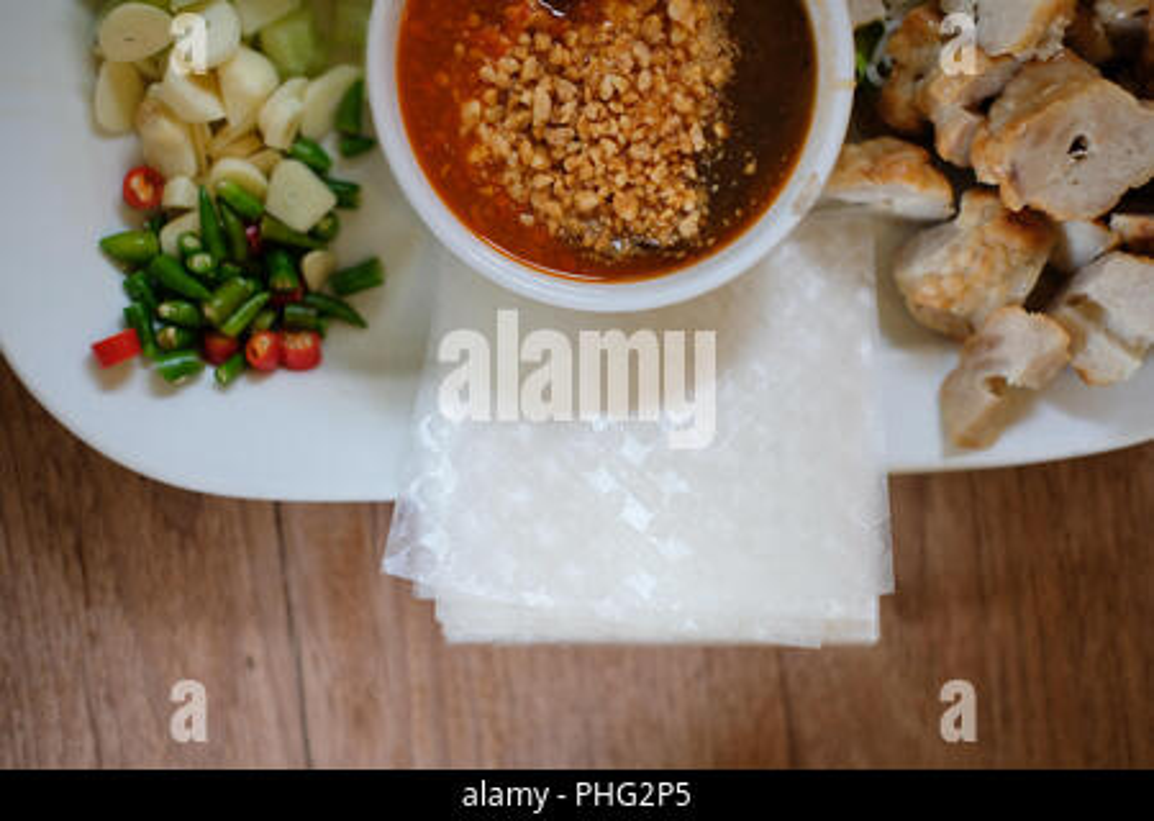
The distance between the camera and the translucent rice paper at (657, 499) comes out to 0.301m.
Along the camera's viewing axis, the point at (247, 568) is 0.334m out.
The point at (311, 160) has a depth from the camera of 0.301m.
